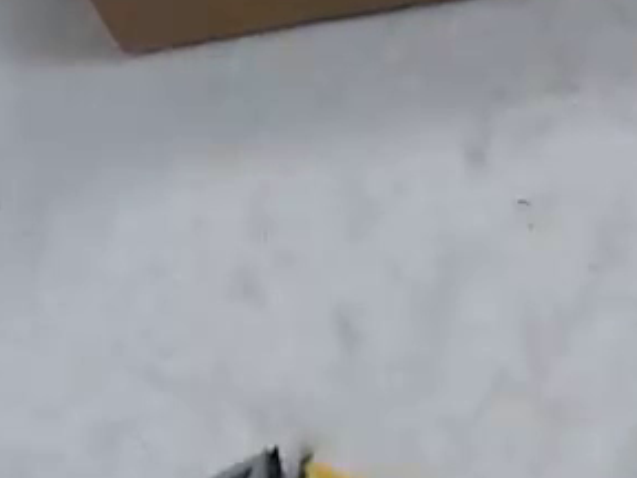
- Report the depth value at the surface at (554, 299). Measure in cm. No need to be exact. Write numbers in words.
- twenty-one centimetres
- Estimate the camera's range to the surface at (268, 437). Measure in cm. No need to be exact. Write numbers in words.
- twenty-one centimetres
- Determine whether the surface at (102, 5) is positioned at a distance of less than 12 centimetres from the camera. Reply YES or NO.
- NO
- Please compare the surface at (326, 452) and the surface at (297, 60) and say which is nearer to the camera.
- the surface at (326, 452)
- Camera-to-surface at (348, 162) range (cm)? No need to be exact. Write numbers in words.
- twenty-five centimetres
